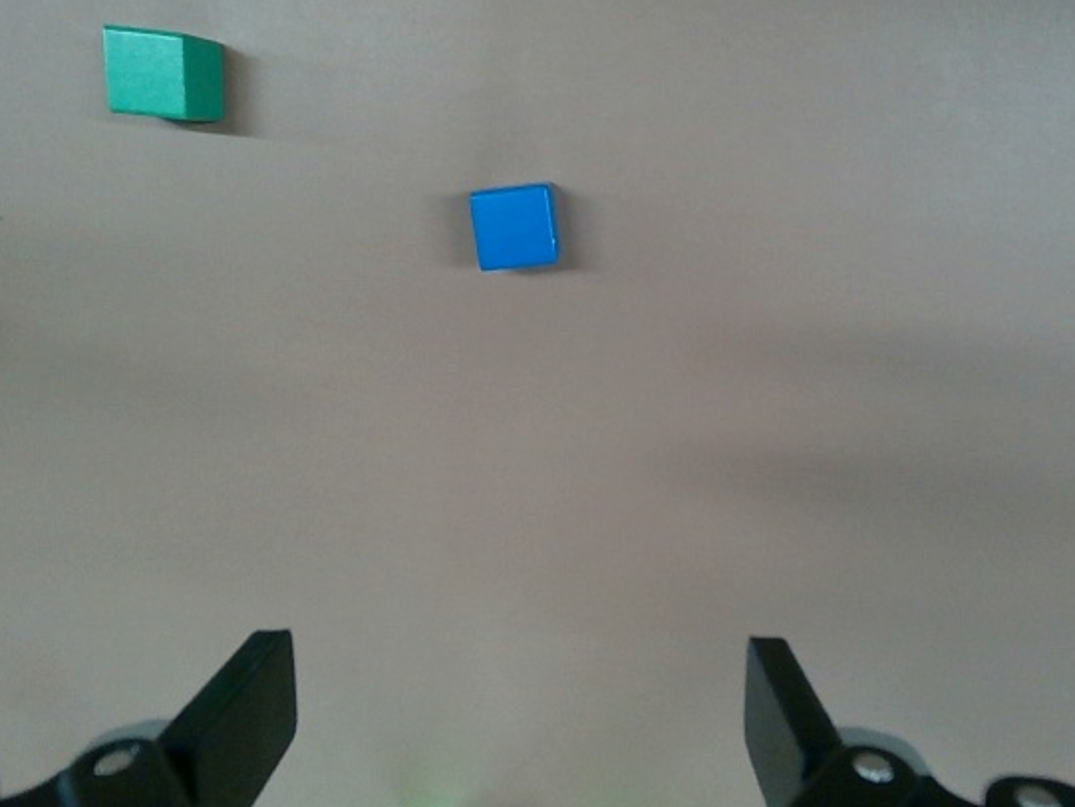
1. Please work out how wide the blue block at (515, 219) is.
Roughly 5.0 cm.
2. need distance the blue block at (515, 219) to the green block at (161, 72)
The distance is about 22.5 cm.
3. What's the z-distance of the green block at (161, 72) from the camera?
Maybe 45.2 cm.
